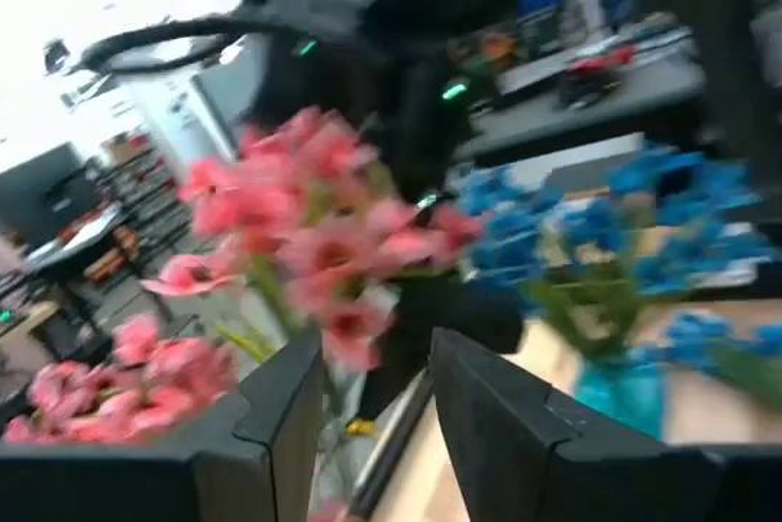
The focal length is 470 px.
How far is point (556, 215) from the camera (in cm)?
31.8
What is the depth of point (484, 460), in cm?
7.7
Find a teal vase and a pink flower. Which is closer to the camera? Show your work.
Teal vase: pixel (619, 389), depth: about 38.8 cm
Pink flower: pixel (133, 334), depth: about 25.0 cm
Comparison: 25.0 < 38.8
Closer: pink flower
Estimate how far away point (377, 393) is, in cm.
26.1
